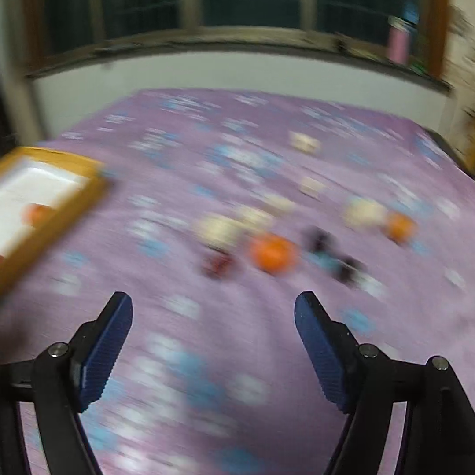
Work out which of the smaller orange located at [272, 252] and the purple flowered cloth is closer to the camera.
The purple flowered cloth
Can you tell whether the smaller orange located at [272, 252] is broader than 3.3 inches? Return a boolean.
False
